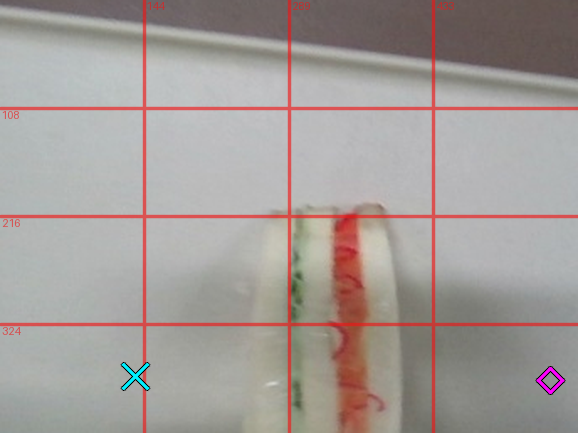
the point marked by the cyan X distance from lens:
27.7 centimeters.
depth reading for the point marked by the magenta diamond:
27.2 centimeters.
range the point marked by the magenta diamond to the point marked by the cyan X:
18.0 centimeters.
